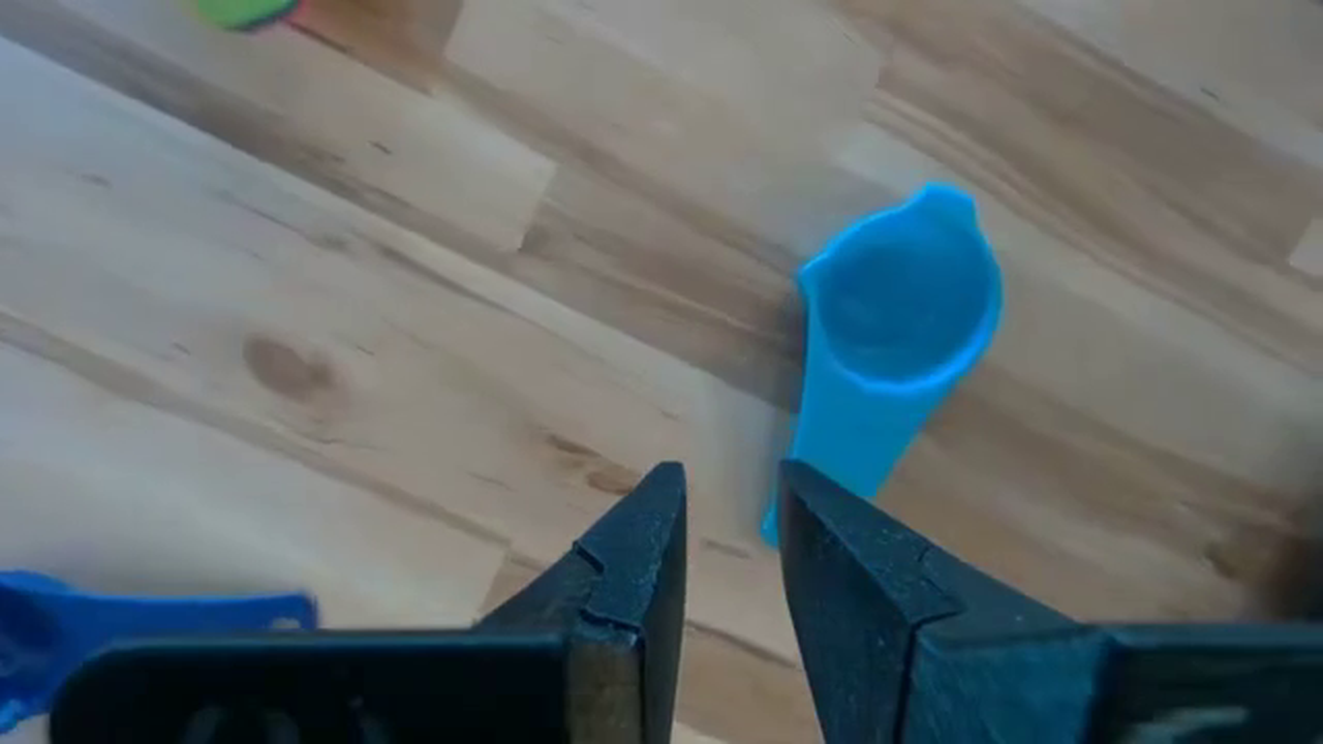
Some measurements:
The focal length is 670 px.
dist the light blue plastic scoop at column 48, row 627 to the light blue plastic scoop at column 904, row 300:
32 cm.
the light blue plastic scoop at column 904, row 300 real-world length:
10 cm.
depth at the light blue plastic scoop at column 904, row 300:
22 cm.
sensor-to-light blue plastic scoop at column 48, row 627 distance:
23 cm.
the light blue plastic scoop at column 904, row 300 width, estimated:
6 cm.
